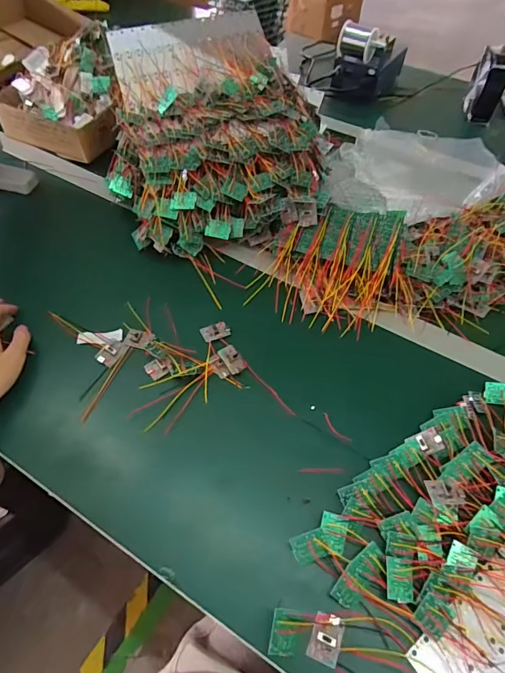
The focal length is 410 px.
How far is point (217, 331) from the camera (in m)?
0.547
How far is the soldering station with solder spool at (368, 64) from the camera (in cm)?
95.6
